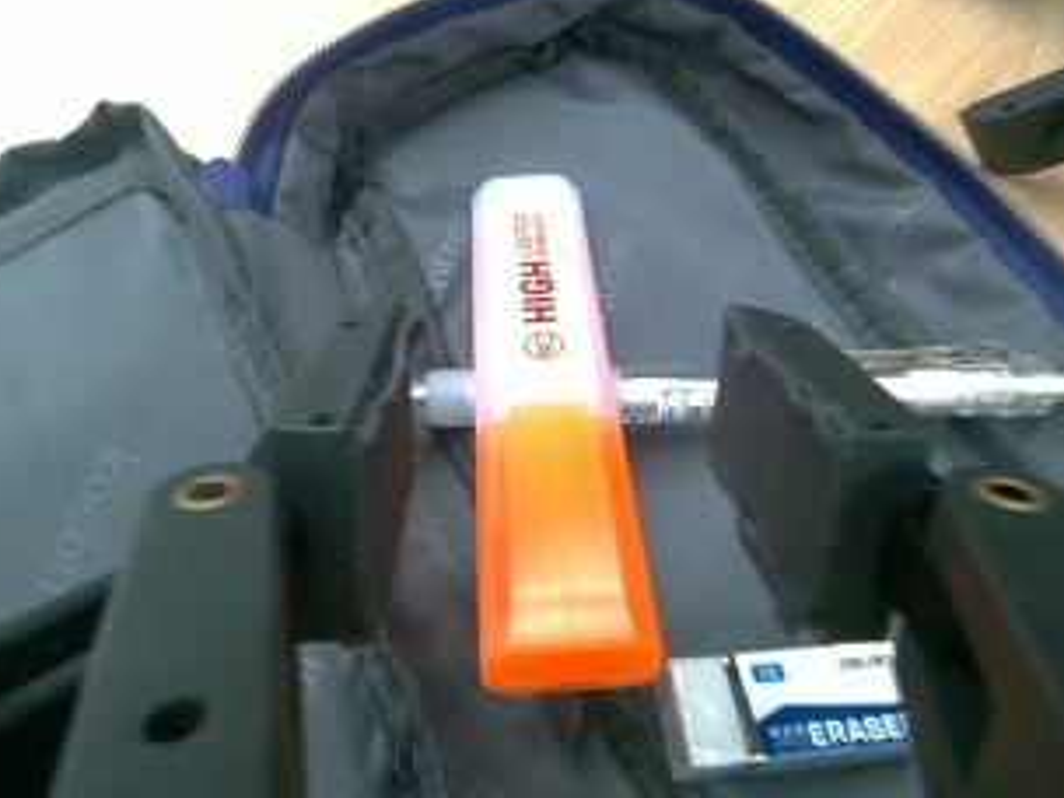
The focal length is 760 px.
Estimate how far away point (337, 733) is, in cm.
11.5
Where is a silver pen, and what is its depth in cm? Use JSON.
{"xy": [967, 379], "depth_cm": 15.1}
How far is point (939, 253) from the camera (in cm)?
17.2
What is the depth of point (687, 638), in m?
0.145
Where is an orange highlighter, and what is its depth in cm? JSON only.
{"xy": [565, 614], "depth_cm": 10.0}
